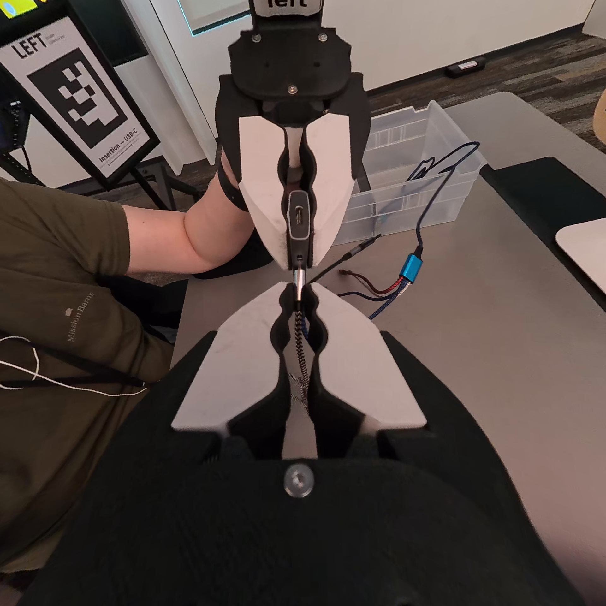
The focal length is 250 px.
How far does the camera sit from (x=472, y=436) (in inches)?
2.43

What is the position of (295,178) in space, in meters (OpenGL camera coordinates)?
(-0.006, 0.094, -0.191)

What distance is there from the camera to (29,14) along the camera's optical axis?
51.6 cm

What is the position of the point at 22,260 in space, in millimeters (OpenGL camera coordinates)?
(-339, 52, -308)

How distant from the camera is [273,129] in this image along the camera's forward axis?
5.85 inches

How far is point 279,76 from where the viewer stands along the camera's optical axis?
15.0 centimetres

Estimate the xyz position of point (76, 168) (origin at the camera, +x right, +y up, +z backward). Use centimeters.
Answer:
(-217.8, 129.6, -244.1)

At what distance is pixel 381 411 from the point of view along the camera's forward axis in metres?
0.067

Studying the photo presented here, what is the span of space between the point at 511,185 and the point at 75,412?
0.732m

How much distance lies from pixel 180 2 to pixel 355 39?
4.433 ft

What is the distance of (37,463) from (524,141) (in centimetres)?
88.3

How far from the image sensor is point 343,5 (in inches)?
76.59

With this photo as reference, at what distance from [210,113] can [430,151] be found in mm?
2643

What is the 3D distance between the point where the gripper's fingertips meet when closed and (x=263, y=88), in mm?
121

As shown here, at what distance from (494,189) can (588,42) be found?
10.498 feet

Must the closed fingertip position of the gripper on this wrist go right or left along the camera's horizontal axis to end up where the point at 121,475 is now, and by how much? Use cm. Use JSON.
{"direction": "left", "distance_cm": 3.7}

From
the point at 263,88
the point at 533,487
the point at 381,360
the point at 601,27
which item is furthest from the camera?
the point at 601,27

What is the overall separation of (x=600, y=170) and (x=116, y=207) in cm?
75.8

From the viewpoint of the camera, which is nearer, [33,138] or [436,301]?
[436,301]

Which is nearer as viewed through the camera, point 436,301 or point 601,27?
point 436,301

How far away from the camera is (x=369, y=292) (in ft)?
1.271

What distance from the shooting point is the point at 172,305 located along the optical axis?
2.024 feet

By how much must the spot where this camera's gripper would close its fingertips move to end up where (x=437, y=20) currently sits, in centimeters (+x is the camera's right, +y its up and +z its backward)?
(109.0, 227.4, -190.6)

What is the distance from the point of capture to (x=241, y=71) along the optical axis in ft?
0.491

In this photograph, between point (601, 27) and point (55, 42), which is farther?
point (601, 27)

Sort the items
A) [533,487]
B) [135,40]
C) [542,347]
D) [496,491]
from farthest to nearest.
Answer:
[135,40] → [542,347] → [533,487] → [496,491]

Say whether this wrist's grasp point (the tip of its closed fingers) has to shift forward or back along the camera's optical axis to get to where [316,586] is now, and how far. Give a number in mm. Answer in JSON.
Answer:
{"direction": "back", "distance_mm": 107}
